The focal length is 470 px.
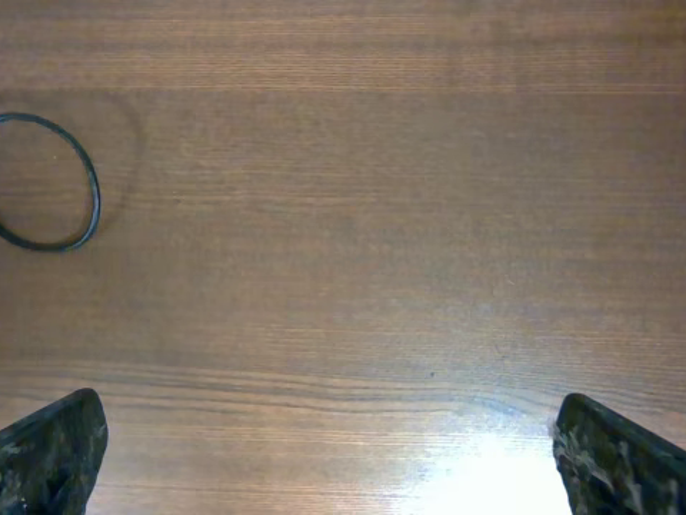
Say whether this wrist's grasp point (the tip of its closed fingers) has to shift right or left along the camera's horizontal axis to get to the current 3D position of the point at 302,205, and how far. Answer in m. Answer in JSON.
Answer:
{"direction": "left", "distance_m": 0.032}

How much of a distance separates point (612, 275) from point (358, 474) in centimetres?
28.0

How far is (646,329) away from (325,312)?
0.921 feet

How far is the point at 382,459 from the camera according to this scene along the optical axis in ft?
1.316

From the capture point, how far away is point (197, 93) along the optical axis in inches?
15.52

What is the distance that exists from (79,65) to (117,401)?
11.50 inches

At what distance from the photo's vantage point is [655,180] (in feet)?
1.342

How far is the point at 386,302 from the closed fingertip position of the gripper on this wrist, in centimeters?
30.8

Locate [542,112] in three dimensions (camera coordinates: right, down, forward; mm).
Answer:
(173, -126, 405)

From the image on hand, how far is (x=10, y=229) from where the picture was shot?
0.388m

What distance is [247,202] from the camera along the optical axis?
1.299ft

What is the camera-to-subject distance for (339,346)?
0.399 meters

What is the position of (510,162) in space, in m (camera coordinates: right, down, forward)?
(0.145, -0.082, 0.404)

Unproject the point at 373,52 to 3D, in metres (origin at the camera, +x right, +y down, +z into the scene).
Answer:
(0.026, -0.177, 0.400)

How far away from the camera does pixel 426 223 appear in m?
0.402

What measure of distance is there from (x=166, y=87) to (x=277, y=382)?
0.271m

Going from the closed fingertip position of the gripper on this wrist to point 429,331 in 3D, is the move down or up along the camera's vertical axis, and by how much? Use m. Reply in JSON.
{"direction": "down", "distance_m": 0.029}

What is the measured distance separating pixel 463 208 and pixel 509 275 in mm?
70

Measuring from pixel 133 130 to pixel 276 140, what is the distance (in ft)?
0.406

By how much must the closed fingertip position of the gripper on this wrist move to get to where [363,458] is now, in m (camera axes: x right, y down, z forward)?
(0.021, 0.139, 0.306)

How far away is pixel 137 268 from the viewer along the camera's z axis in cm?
39.3

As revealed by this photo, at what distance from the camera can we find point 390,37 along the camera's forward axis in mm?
400
